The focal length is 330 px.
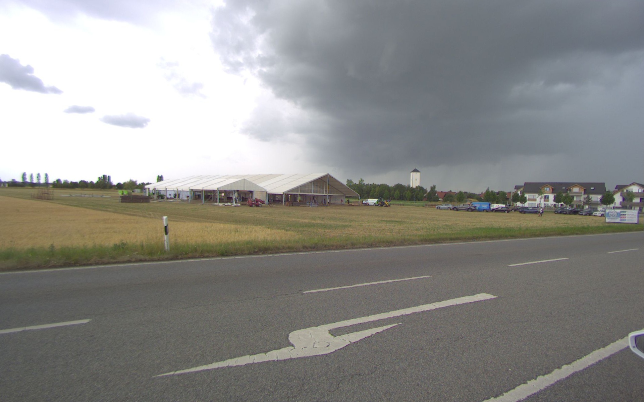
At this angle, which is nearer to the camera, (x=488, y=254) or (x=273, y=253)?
(x=273, y=253)

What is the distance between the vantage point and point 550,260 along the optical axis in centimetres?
909

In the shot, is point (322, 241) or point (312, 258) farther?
point (322, 241)

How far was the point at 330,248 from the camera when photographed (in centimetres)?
1038

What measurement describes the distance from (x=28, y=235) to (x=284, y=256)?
9.86 metres

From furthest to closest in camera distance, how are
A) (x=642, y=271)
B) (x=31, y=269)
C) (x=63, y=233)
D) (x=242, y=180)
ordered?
1. (x=242, y=180)
2. (x=63, y=233)
3. (x=642, y=271)
4. (x=31, y=269)

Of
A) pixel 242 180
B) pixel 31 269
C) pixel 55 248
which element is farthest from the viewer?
pixel 242 180

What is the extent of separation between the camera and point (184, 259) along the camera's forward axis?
26.1 feet

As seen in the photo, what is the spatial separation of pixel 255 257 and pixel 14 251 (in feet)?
18.4

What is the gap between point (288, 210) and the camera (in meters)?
45.2

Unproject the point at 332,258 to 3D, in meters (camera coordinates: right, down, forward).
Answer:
(0.21, 1.37, 8.48)

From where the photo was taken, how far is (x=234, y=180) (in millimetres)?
65670

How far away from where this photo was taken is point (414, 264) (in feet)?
26.7

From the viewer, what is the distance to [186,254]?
8581 mm

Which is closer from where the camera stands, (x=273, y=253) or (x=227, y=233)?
(x=273, y=253)

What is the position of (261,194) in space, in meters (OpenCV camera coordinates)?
(-13.62, -1.80, 71.52)

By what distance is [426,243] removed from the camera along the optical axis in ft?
40.6

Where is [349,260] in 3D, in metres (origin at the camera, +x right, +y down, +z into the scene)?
(0.63, 1.39, 8.38)

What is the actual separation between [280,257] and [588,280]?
264 inches

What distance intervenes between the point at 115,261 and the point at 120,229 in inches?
316

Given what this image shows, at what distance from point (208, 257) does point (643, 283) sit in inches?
370

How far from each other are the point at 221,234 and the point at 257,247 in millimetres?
4819

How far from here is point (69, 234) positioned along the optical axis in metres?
12.6
